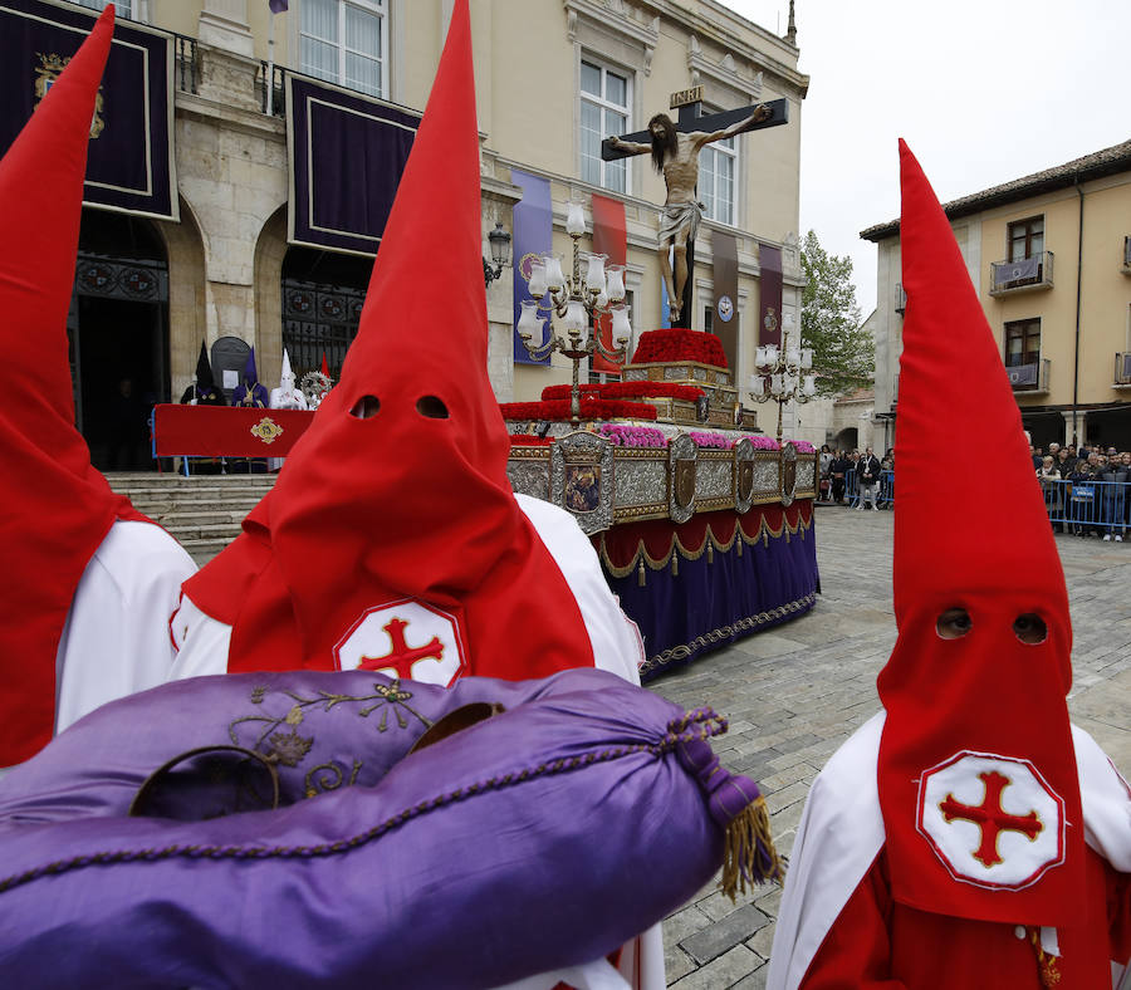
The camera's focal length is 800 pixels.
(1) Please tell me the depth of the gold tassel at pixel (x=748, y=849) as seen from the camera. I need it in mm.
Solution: Approx. 751 millimeters
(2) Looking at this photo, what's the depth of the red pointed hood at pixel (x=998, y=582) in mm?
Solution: Approx. 978 millimeters
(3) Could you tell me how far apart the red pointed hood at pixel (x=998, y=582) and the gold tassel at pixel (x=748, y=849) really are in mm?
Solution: Approx. 482 millimeters
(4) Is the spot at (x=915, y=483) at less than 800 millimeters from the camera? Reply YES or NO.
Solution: NO
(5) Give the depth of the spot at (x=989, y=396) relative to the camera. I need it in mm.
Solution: Approx. 1019 millimeters
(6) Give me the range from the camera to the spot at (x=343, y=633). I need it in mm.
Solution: Approx. 1093 millimeters
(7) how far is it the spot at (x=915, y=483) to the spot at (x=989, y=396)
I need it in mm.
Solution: Approx. 142 millimeters
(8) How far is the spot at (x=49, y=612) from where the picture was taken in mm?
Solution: Approx. 1191 millimeters
